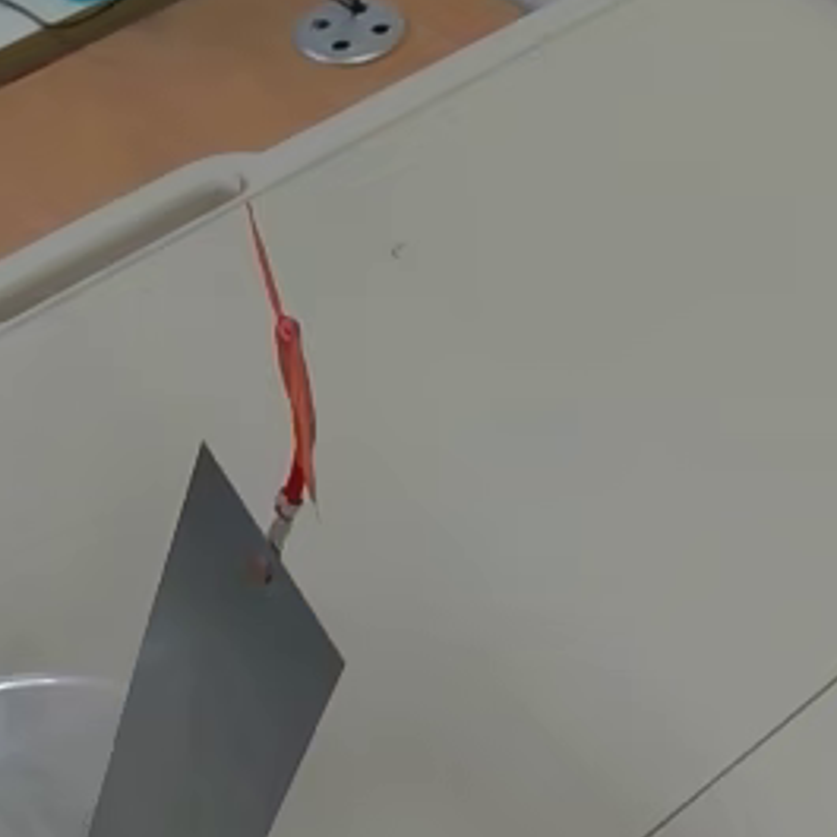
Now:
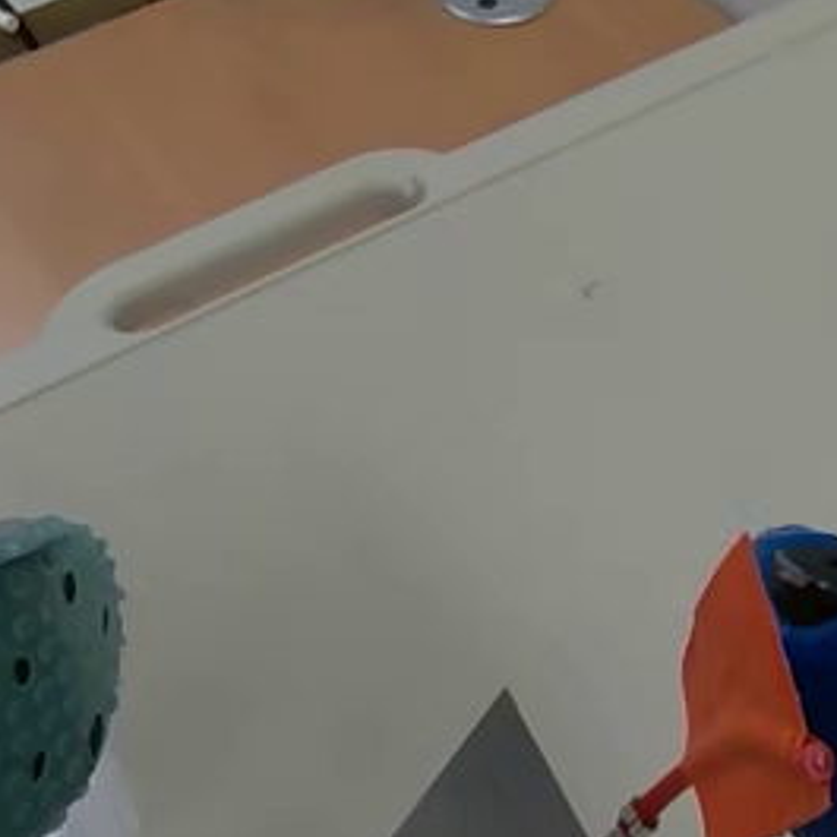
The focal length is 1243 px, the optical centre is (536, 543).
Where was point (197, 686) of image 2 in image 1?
[59, 610]
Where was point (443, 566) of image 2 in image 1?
[273, 488]
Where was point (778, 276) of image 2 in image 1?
[561, 221]
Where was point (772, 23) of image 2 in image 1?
[551, 12]
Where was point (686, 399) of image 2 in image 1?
[483, 330]
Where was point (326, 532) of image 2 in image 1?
[169, 471]
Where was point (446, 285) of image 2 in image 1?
[269, 258]
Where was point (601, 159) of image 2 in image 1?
[403, 140]
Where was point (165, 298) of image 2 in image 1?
[21, 296]
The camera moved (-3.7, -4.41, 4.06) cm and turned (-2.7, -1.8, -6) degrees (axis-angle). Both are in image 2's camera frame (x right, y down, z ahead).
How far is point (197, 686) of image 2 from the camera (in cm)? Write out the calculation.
Same point in image 1: (59, 610)
Lens distortion: small
Corrected for the turn = (59, 610) rotated by (2.7, 1.8, 6) degrees = (102, 503)
Parallax in y = 503 - 686 = -183 px
Pixels from centre = 503 - 543 = -40 px
Depth = (focal length * move down - pixels from centre * move ahead) / parallax = (1243 * (-4.41) - (-40) * 4.06) / (-183) = (-5481.63 - (-162.4)) / (-183) = -5319.23 / (-183) = 29.1 cm
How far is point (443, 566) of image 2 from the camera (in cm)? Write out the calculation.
Same point in image 1: (273, 488)
Lens distortion: small
Corrected for the turn = (273, 488) rotated by (2.7, 1.8, 6) degrees = (323, 405)
Parallax in y = 405 - 566 = -161 px
Pixels from centre = 405 - 543 = -138 px
Depth = (focal length * move down - pixels from centre * move ahead) / parallax = (1243 * (-4.41) - (-138) * 4.06) / (-161) = (-5481.63 - (-560.28)) / (-161) = -4921.35 / (-161) = 30.6 cm
